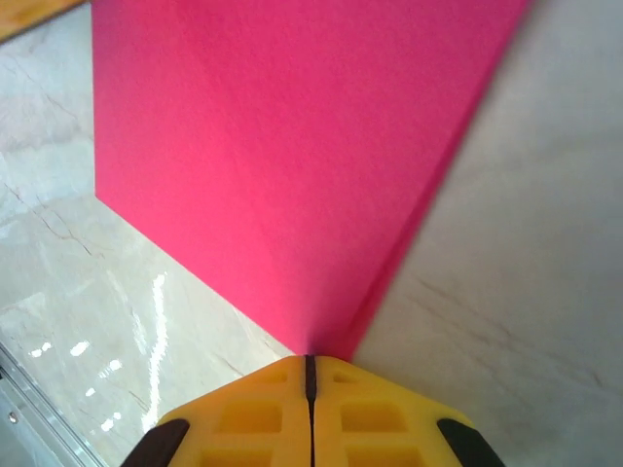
what is the distance from camera to the surface at 36,390 minus the distance to the surface at 185,190
(in centimeters) Use a full sentence.
The surface at 36,390 sits deeper in the scene than the surface at 185,190, by 15.1 cm.
From where this photo was taken, how far away is the paper at 273,165 in centimeters? Use a full sentence.
Looking through the camera, the paper at 273,165 is about 7.9 cm away.
Depth of the surface at 365,216 from the viewer in centimeters? Use a full sentence.
The surface at 365,216 is at a depth of 7.1 cm.
Estimate depth: the surface at 110,392. (in centimeters) Use a full sentence.
From the lens, the surface at 110,392 is about 17.7 cm away.
